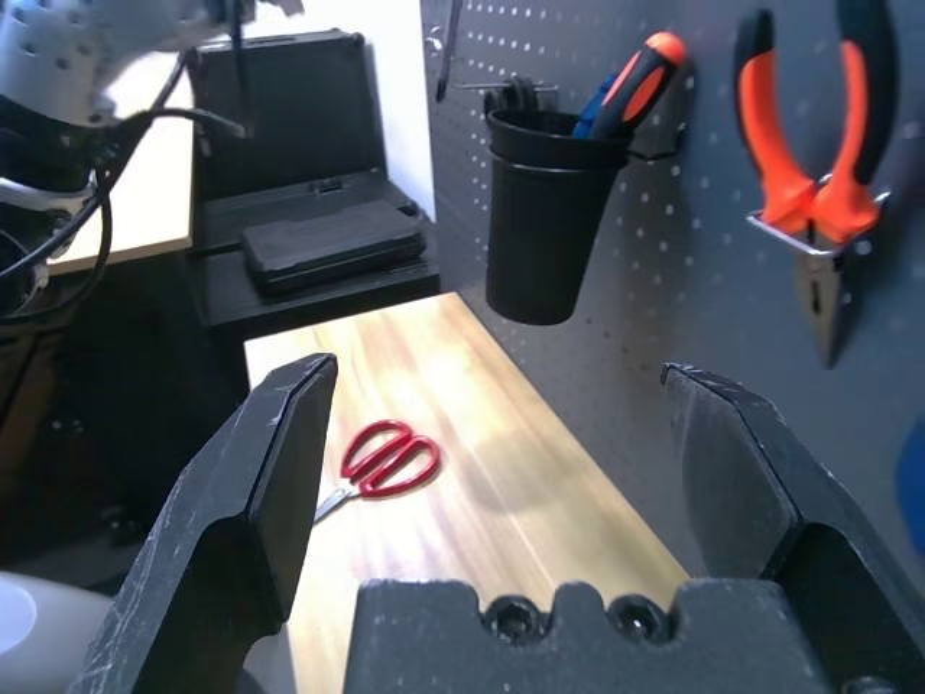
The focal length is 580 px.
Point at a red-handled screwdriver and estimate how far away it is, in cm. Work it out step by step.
Location: (643, 80)
Edges: (618, 76), (655, 101)
Apparent size = √((655 − 618)² + (101 − 76)²) = 45 px
Physical size ≈ 2.4 cm
Distance from the camera = focal length × physical size / apparent size = 580 × 2.4 / 45 = 30.9 cm
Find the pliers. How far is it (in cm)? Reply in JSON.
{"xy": [824, 217], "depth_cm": 22.5}
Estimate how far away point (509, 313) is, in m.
0.358
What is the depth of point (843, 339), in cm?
26.0
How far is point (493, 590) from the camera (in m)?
0.426
